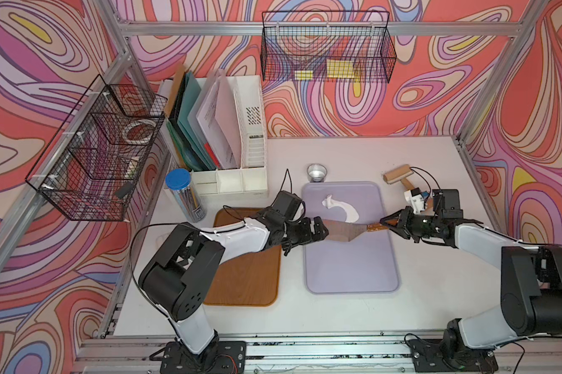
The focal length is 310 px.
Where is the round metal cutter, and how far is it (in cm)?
(316, 171), 111.2 cm
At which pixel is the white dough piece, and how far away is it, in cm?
(349, 215), 99.2 cm
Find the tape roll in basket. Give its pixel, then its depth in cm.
(126, 131), 87.8 cm
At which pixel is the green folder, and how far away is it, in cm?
(198, 159), 97.4 cm
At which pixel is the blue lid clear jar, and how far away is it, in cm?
(187, 197), 89.3 cm
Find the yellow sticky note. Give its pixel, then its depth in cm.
(335, 68), 91.7 cm
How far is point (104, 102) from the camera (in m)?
0.814
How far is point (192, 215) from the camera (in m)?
0.960
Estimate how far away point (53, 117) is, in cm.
68.8
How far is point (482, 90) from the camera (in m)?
1.089
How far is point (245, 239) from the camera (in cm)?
59.1
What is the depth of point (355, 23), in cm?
91.5
